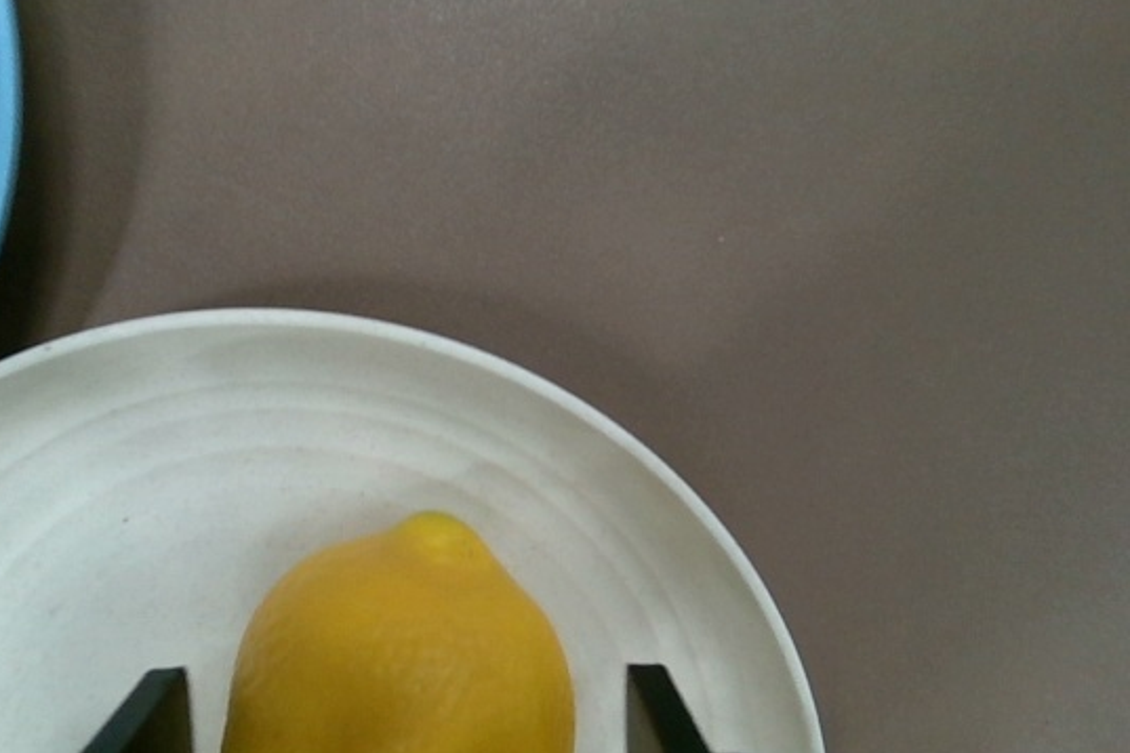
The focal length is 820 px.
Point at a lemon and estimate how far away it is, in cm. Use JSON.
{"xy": [398, 711], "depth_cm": 12.7}
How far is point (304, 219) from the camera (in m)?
0.17
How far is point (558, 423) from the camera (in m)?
0.15
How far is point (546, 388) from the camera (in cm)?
14.8
